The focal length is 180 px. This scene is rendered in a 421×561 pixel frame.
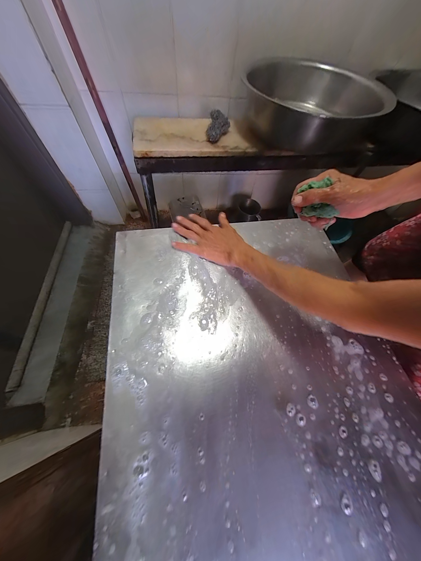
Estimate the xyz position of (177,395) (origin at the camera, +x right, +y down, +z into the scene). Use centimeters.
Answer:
(-5.1, 17.6, 28.1)

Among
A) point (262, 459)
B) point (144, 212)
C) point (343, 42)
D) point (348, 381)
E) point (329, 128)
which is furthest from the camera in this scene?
point (144, 212)

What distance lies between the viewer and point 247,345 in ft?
1.065

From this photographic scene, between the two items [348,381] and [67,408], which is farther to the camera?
[67,408]

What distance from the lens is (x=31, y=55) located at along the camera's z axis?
0.669m

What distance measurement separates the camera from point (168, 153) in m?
0.517

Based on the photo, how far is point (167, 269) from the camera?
38.4 cm

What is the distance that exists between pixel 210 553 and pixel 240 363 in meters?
0.208

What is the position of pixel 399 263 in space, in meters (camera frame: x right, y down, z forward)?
(0.426, -0.039, 0.414)

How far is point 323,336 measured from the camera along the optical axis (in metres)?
0.342

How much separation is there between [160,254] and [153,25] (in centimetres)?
56.0

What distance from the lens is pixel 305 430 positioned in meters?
0.274

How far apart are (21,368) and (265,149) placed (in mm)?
1074

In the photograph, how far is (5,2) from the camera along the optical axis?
1.653 ft

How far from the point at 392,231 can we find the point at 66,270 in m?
1.129

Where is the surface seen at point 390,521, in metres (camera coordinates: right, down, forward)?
(0.232, 0.312, 0.238)

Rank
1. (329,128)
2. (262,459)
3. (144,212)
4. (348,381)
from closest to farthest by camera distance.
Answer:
(262,459), (348,381), (329,128), (144,212)

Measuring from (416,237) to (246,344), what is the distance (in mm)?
422

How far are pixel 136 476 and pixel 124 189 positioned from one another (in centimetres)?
108.5

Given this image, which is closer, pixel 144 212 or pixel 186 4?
pixel 186 4

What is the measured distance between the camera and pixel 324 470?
0.835 ft

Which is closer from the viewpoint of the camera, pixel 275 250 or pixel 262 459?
pixel 262 459

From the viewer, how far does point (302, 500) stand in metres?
0.240
